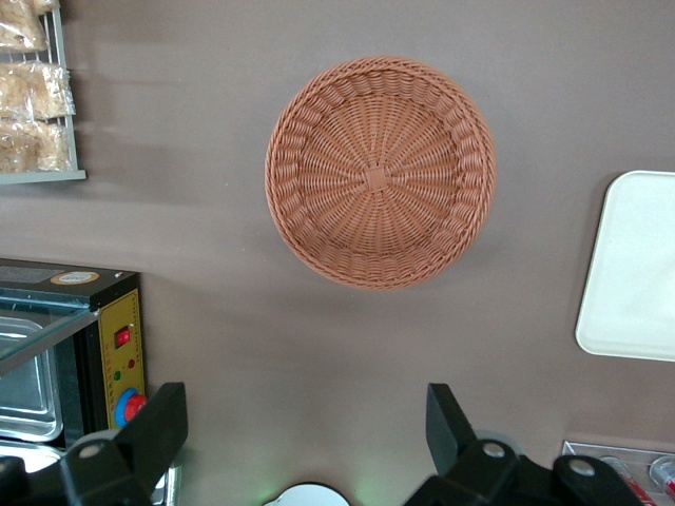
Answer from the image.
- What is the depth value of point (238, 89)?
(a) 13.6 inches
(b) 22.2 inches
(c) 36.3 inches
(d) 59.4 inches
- (b) 22.2 inches
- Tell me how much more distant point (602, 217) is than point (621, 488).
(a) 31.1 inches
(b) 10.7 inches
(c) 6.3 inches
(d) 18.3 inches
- (d) 18.3 inches
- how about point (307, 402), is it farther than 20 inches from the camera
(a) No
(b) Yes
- (b) Yes
